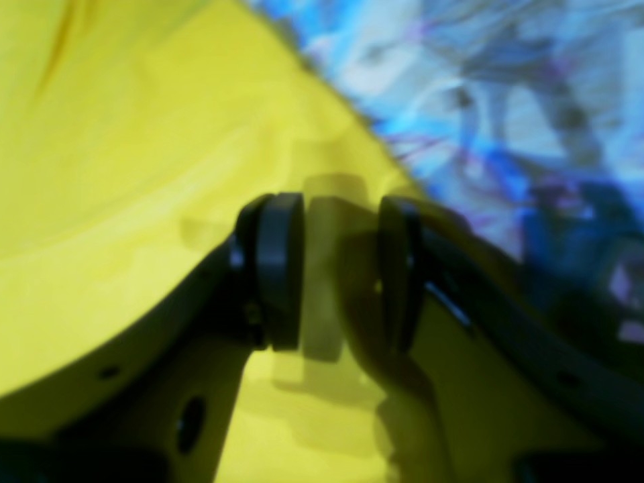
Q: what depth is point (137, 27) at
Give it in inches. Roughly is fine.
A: 6
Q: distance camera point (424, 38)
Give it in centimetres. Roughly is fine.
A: 12
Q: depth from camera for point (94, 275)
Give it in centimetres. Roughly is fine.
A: 16
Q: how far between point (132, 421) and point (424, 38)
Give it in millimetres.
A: 131
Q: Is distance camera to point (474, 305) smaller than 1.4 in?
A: No.
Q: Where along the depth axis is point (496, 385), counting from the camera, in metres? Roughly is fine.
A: 0.06
